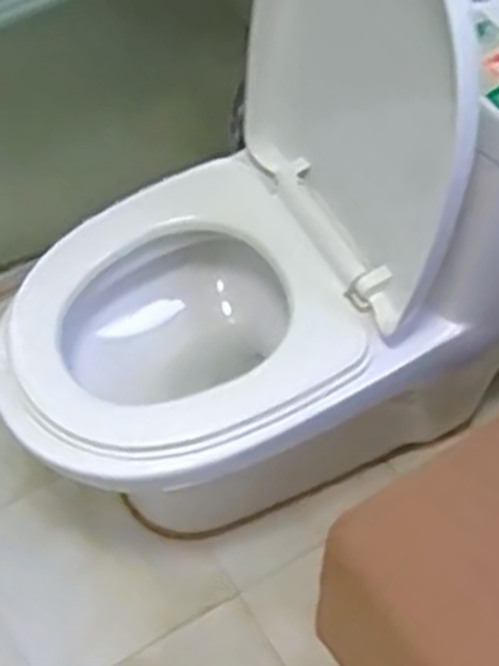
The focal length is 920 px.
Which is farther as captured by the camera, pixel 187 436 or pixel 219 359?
pixel 219 359

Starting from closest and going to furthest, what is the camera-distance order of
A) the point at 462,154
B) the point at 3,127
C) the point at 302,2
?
the point at 462,154, the point at 302,2, the point at 3,127

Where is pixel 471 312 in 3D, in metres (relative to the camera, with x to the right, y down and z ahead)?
(0.252, -0.020, 1.049)

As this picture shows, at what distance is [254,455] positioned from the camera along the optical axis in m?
1.006

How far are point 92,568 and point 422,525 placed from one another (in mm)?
478

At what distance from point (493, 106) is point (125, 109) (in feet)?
3.527

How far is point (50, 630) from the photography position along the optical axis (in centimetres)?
125.4

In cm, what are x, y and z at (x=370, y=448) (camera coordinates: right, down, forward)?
(17.5, 16.8, 131.2)

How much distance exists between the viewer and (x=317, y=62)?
105.7cm

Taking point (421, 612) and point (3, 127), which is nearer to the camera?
point (421, 612)

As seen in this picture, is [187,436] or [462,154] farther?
[187,436]

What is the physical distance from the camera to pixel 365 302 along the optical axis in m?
1.063

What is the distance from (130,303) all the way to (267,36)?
1.176ft

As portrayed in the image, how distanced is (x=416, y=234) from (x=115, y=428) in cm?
40.1

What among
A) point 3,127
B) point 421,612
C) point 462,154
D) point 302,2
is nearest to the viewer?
point 462,154

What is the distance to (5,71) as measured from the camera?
171.2 cm

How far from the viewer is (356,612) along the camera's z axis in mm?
1225

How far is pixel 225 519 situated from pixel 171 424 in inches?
13.84

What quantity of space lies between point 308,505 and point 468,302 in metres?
0.440

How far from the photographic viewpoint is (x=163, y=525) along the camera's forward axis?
1.317 meters

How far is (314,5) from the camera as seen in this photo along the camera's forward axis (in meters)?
1.008

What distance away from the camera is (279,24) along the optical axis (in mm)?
1035

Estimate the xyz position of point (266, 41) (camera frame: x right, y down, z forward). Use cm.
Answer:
(2.0, -30.4, 105.3)
